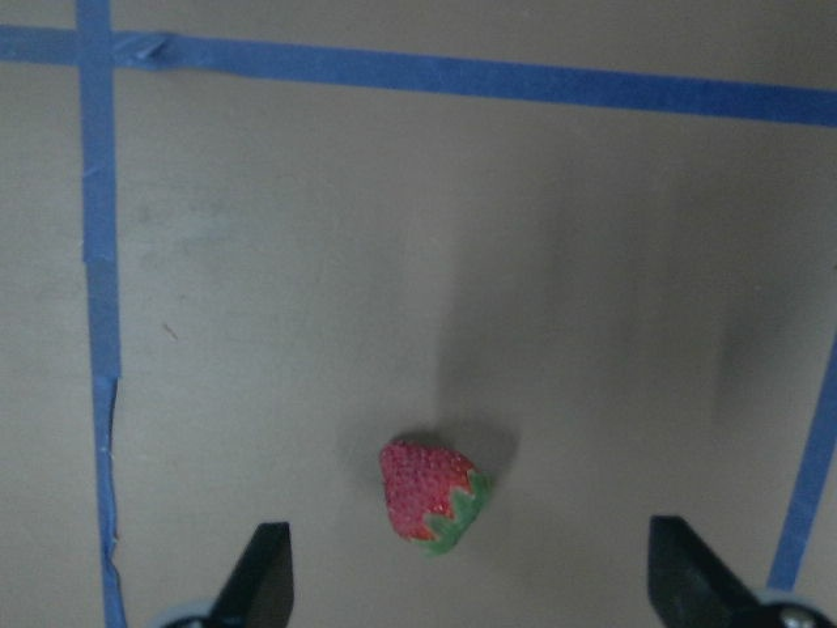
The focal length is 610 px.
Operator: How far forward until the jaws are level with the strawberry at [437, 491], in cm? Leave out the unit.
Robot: 2
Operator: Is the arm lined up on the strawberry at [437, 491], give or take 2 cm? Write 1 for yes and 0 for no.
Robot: 1
